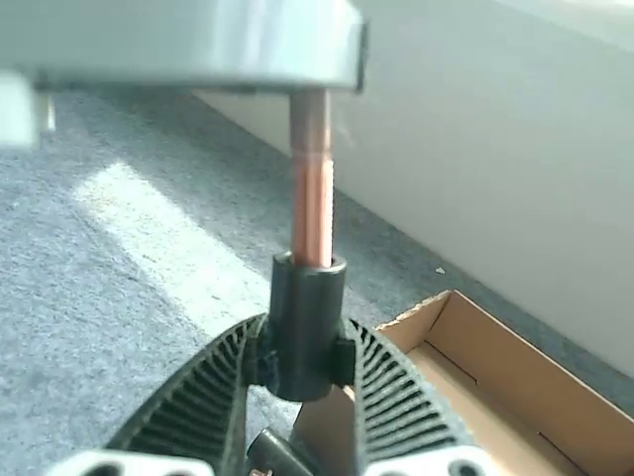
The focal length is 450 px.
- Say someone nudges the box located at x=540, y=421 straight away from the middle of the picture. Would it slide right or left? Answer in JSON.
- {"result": "right"}
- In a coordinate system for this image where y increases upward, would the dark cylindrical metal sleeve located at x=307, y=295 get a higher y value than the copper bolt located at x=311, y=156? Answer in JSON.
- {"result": "no"}
